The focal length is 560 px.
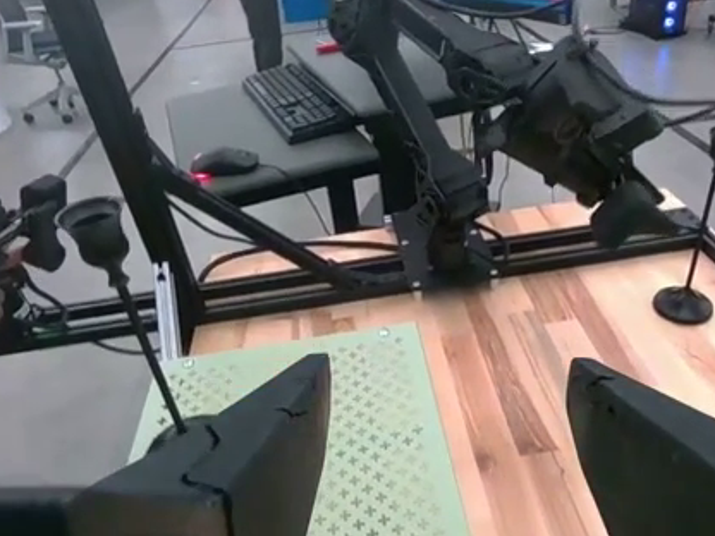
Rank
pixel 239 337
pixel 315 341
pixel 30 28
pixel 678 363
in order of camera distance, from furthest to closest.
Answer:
pixel 30 28 > pixel 239 337 > pixel 678 363 > pixel 315 341

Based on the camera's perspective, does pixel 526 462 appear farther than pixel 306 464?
Yes

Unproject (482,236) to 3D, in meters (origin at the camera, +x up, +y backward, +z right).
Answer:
(0.049, -0.859, 0.195)

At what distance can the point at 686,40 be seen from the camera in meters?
4.299

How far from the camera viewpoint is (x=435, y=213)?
0.715 meters

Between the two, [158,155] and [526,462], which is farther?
[158,155]

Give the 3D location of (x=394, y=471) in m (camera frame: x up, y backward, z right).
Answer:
(-0.138, -0.372, 0.025)

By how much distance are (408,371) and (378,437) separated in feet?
0.218

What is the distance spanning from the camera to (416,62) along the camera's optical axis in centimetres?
114.8

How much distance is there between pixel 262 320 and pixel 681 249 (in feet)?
1.983

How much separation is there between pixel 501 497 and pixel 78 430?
1637 millimetres

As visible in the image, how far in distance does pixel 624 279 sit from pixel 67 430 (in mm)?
1708

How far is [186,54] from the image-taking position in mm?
4958

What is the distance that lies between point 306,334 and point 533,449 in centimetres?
32.4

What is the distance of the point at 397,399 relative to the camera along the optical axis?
424 mm

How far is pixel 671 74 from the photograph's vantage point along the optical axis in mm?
3736

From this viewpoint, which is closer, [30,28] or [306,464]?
[306,464]

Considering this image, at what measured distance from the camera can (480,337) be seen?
686 mm

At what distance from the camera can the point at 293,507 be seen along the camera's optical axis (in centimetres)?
8.2

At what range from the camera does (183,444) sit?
0.230 ft

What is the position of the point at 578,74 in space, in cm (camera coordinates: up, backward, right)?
(17.0, -48.2, 19.5)

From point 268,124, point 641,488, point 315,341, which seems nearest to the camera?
point 641,488

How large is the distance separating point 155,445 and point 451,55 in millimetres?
456
